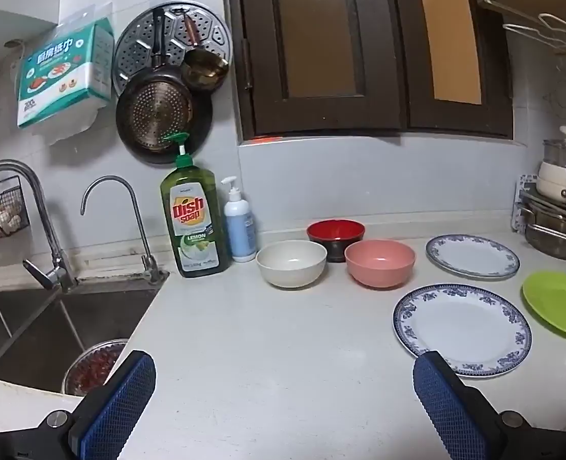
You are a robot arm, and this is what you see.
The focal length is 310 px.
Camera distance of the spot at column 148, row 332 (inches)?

Approximately 17.8 in.

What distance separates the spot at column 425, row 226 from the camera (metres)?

Approximately 0.704 m.

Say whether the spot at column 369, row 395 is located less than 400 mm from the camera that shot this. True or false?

True.

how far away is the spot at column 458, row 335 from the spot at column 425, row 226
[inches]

Approximately 15.1 in.

